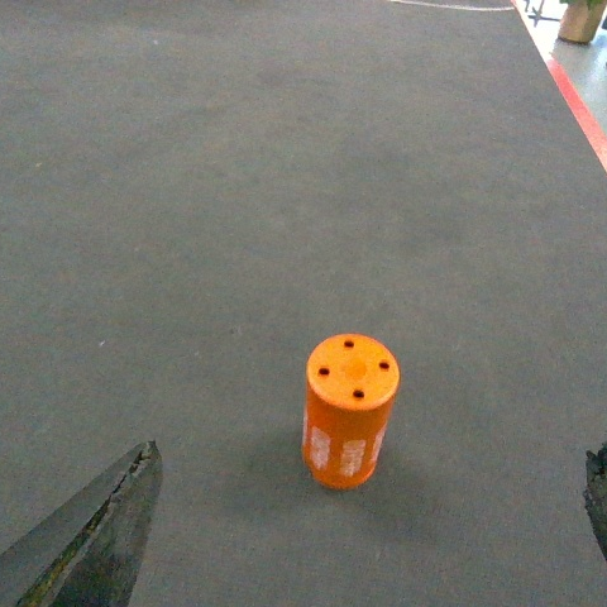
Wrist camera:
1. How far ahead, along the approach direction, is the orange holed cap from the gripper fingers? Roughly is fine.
11 cm
